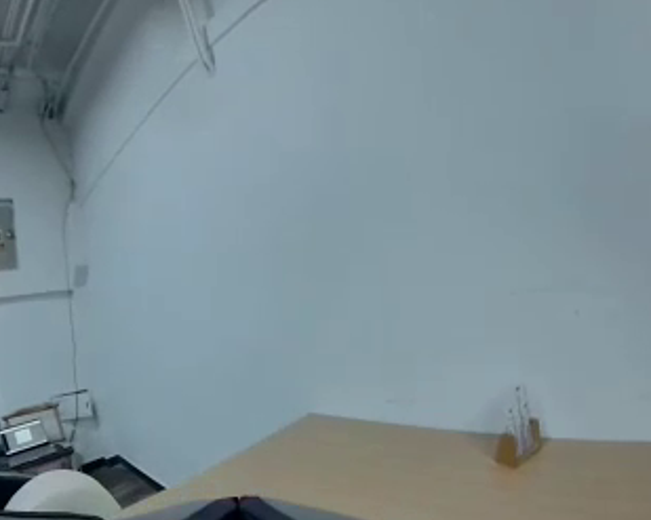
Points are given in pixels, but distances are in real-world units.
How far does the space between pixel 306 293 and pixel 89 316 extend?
5.931 ft

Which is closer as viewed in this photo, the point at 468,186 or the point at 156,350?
the point at 468,186

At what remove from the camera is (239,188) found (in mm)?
978

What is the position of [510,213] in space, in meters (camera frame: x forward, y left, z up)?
(0.603, -0.348, 0.098)

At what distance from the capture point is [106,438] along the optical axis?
63.52 inches

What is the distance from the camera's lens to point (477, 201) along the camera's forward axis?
63.6 centimetres

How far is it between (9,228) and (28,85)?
3.346ft

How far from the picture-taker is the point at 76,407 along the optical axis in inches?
59.59

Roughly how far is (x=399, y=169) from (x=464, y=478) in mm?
609

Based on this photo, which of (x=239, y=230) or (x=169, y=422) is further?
(x=169, y=422)

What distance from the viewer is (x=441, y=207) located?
0.67 m

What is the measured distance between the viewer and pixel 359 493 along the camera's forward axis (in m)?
0.42

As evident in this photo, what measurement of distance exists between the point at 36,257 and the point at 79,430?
4.041 feet

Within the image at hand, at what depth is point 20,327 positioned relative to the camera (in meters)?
1.41

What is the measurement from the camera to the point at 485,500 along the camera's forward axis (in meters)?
0.37

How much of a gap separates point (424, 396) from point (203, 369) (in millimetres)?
803

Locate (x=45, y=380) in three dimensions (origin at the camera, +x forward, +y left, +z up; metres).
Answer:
(1.450, 1.808, -0.696)

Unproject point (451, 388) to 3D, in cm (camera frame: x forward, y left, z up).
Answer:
(63.7, -27.7, -25.6)

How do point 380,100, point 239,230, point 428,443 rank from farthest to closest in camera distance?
point 239,230 → point 380,100 → point 428,443

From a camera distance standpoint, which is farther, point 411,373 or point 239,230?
point 239,230

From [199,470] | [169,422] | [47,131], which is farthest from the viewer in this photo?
[47,131]

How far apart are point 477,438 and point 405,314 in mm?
298

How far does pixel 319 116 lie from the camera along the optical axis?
2.722ft
